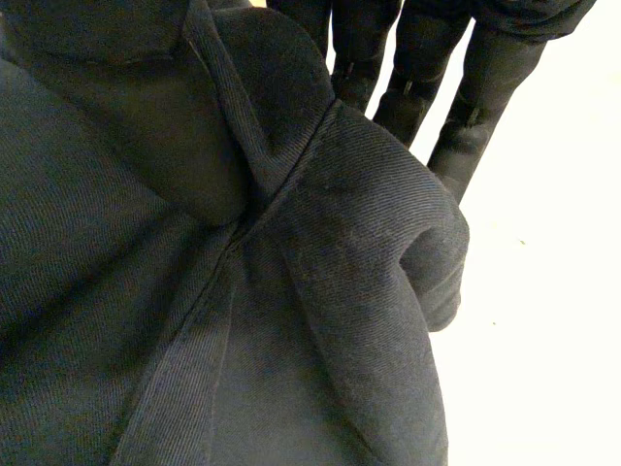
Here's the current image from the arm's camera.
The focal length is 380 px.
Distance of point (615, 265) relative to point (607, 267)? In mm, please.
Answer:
8 mm.
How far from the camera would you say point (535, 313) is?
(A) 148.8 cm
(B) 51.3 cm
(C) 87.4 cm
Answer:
B
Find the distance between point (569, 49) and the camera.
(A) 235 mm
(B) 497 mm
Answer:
B
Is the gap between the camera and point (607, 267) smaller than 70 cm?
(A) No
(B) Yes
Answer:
B
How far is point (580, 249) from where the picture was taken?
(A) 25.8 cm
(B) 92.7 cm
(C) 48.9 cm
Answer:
C
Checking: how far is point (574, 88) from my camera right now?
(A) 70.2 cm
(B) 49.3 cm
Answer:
B
